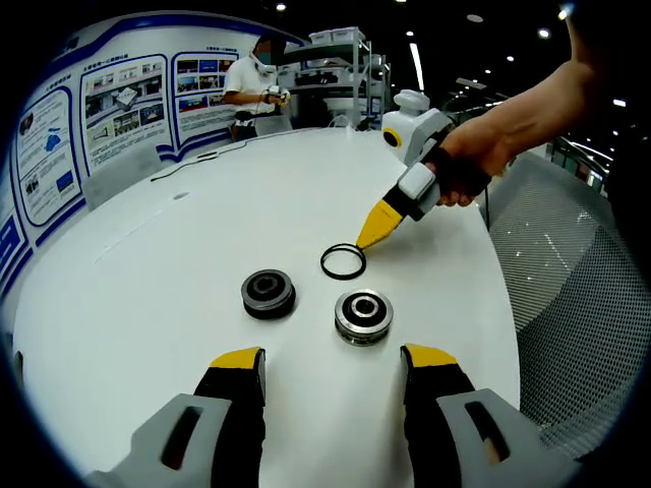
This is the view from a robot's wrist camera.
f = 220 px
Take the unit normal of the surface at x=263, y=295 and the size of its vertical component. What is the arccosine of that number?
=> Approx. 13°.
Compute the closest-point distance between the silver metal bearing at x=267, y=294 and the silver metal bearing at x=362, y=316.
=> Approx. 0.033 m.
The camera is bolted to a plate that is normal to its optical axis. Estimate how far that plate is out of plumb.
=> Approx. 35°.
